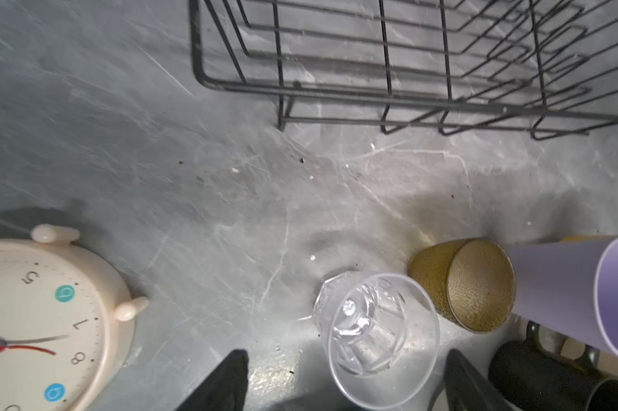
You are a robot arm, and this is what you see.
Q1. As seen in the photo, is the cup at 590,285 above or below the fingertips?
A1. In the photo, the cup at 590,285 is above the fingertips.

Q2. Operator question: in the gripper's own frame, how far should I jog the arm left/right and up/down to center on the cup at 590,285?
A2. Aligning the claw with the cup at 590,285 in gripper coordinates takes 17.7 cm to the right and 4.2 cm down.

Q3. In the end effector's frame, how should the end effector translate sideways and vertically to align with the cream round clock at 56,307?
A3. Go 18.9 cm to the left and 4.3 cm down.

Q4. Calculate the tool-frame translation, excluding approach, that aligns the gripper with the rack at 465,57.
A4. The sideways and vertical offset from the gripper's axis to the rack at 465,57 is 15.3 cm to the right and 10.1 cm up.

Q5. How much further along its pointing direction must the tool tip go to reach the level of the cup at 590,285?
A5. Approximately 8.6 cm.

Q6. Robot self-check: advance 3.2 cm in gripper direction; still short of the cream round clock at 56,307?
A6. yes

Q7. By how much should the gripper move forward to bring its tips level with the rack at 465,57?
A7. Estimated 31.8 cm.

